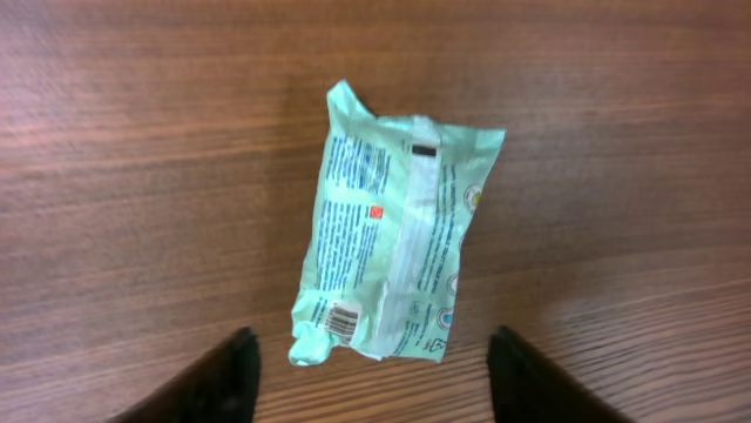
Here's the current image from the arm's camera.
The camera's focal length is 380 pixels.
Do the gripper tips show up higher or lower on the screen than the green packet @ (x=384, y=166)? lower
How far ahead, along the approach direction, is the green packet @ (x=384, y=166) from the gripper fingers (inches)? 3 in
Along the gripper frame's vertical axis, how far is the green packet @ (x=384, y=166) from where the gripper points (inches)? 1 in up
